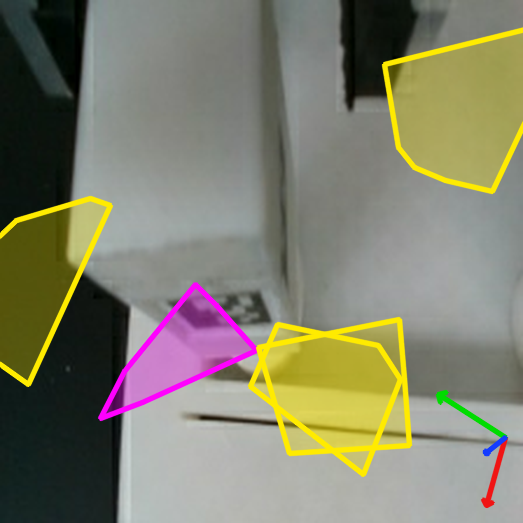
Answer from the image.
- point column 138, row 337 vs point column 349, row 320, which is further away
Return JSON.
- {"answer": "point column 349, row 320"}
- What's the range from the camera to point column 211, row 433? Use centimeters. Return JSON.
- {"answer_cm": 12.5}
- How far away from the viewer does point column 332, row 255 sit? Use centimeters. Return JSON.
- {"answer_cm": 15.9}
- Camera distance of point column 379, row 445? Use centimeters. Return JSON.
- {"answer_cm": 12.1}
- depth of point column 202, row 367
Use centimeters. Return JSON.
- {"answer_cm": 12.9}
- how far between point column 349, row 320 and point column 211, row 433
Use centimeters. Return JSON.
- {"answer_cm": 6.4}
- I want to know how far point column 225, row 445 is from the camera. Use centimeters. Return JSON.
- {"answer_cm": 12.4}
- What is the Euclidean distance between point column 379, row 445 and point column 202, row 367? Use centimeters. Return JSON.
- {"answer_cm": 6.1}
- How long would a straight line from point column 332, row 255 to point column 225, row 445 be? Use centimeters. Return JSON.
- {"answer_cm": 6.6}
